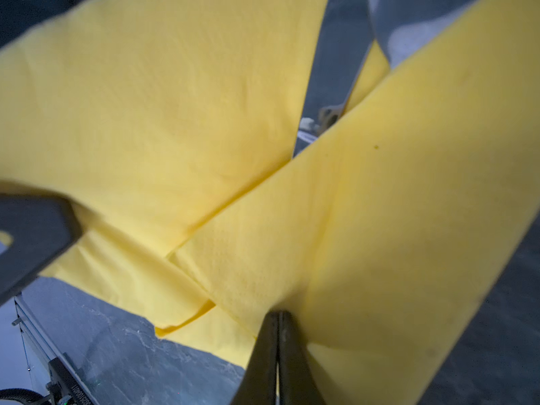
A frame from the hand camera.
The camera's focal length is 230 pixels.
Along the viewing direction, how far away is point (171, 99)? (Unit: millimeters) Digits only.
78
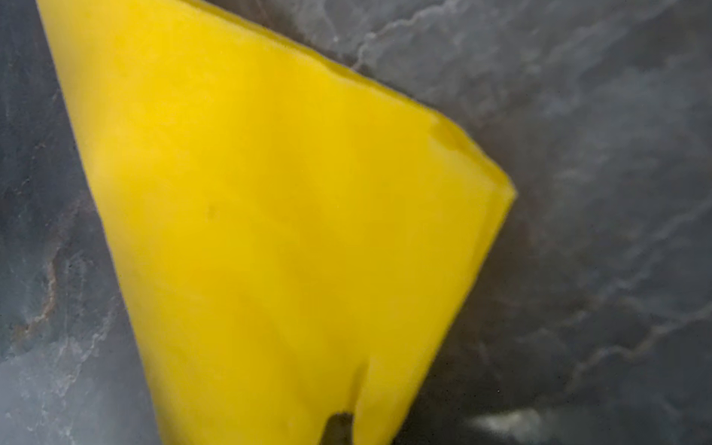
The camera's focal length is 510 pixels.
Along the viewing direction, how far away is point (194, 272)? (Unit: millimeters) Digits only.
116
